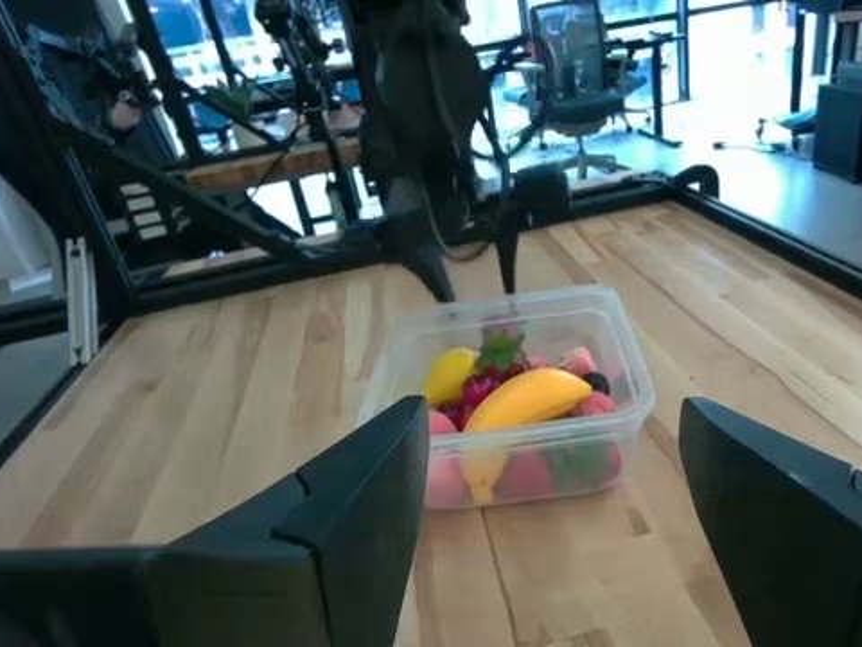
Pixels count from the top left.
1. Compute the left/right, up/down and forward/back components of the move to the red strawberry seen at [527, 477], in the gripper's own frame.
0.4 centimeters left / 14.1 centimeters down / 18.4 centimeters forward
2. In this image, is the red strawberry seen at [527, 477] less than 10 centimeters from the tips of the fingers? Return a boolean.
false
